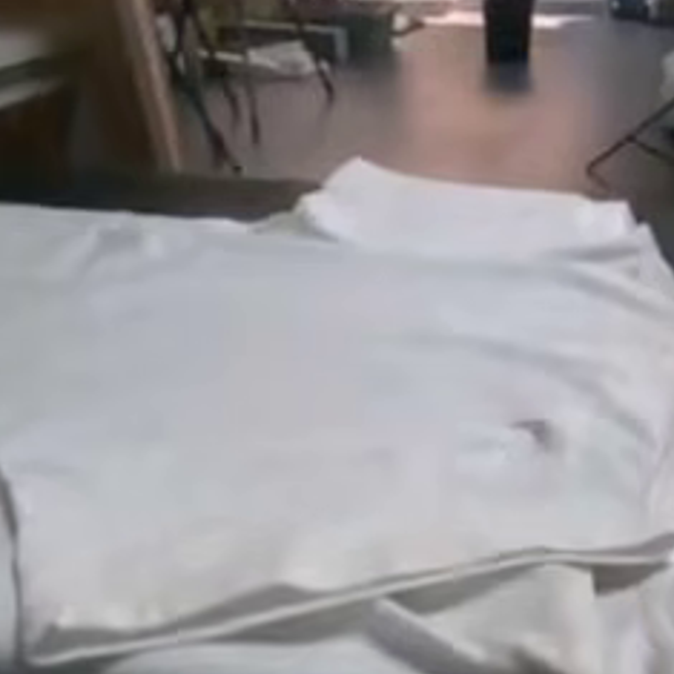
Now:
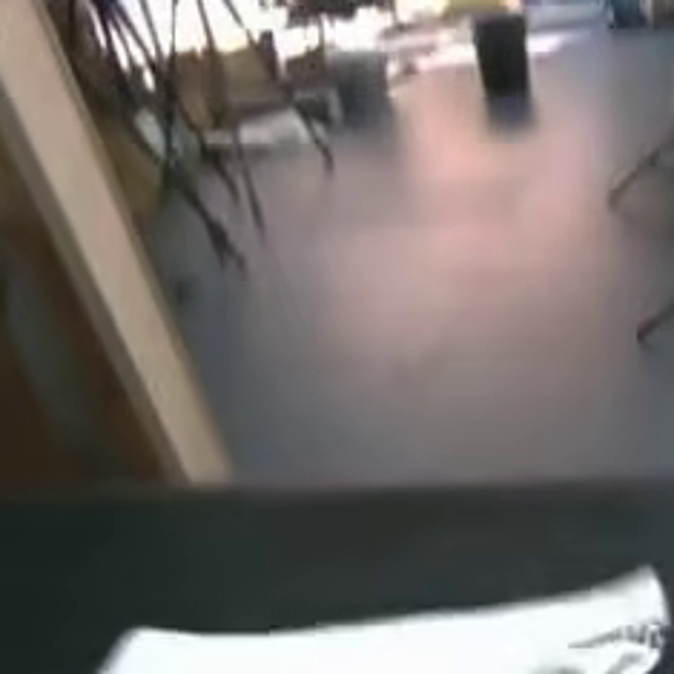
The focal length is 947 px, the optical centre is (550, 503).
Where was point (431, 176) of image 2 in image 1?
[426, 122]
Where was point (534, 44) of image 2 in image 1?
[539, 19]
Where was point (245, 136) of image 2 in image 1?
[252, 58]
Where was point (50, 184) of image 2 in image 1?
[137, 15]
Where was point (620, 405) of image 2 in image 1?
hidden
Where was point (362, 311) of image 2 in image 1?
hidden
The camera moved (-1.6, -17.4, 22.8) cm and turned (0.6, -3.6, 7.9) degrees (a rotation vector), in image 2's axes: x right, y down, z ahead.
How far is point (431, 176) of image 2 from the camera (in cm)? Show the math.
Match in image 1: (426, 122)
Lens distortion: small
With the camera's turn undone = (426, 122) rotated by (-0.6, 3.6, -7.9) degrees = (437, 153)
Parallax in y = 153 - 176 = -23 px
Pixels from centre = 153 - 503 = -350 px
Depth = (focal length * move down - pixels from centre * move ahead) / parallax = (947 * (-17.4) - (-350) * 22.8) / (-23) = (-16477.8 - (-7980)) / (-23) = -8497.8 / (-23) = 369.5 cm
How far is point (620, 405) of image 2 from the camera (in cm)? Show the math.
Match in image 1: hidden, so can't triangulate
Depth ≈ 201.4 cm
